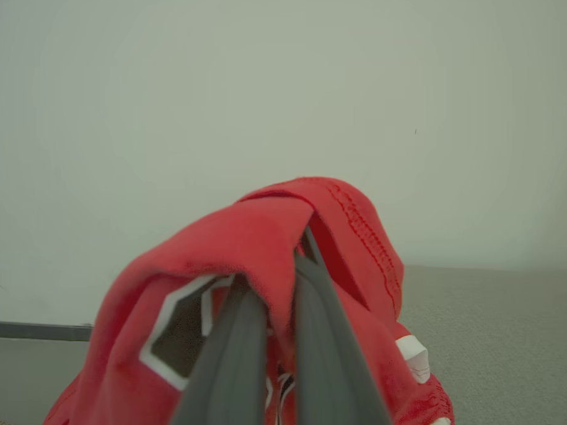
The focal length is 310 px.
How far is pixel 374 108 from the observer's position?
54.2 centimetres

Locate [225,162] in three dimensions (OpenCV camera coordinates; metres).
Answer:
(-0.105, -0.093, 0.562)

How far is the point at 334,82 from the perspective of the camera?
51.5 cm

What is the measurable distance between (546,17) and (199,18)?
0.560m

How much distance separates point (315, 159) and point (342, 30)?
8.37 inches

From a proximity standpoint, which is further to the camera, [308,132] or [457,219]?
[457,219]

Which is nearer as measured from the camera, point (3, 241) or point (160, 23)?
point (160, 23)

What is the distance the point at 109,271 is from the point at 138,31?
1.535 ft

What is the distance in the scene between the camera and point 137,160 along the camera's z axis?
54.4 centimetres

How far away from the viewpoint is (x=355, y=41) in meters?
0.489

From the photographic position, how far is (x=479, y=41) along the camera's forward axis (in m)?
0.506

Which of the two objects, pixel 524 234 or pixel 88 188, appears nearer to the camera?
pixel 88 188

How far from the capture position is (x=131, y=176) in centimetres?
55.6

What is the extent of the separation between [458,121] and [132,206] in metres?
0.627

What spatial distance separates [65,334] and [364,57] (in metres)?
0.861

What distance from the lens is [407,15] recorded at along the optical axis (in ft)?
1.572

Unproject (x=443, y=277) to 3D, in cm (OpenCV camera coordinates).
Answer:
(26.1, 10.6, 51.5)

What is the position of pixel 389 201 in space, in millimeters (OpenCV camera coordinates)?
(213, -23, 629)

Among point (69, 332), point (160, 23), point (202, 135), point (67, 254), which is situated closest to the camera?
point (160, 23)

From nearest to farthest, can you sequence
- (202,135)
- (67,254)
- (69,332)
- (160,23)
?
(160,23), (202,135), (67,254), (69,332)

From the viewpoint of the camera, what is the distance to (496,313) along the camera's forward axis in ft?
1.427

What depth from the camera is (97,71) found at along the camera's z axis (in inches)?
18.52

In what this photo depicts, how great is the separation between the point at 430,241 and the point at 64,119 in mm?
751
